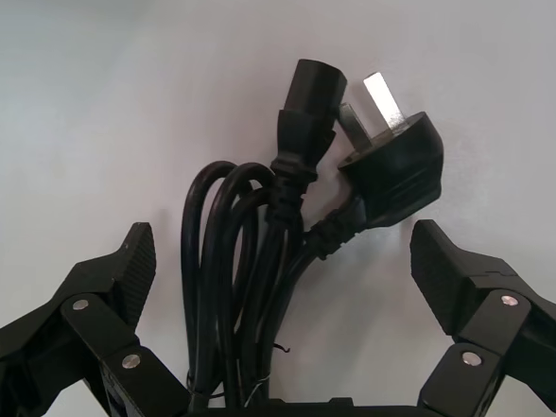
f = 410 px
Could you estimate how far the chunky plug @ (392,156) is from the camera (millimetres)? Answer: 133 mm, roughly.
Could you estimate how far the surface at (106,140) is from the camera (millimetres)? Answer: 152 mm, roughly.
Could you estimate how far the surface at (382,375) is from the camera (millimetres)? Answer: 167 mm, roughly.
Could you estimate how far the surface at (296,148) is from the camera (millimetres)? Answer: 131 mm, roughly.
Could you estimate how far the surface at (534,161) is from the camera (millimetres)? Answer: 152 mm, roughly.
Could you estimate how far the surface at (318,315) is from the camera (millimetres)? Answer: 163 mm, roughly.
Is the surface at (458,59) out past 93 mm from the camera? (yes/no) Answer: Yes
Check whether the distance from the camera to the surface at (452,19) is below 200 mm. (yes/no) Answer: Yes
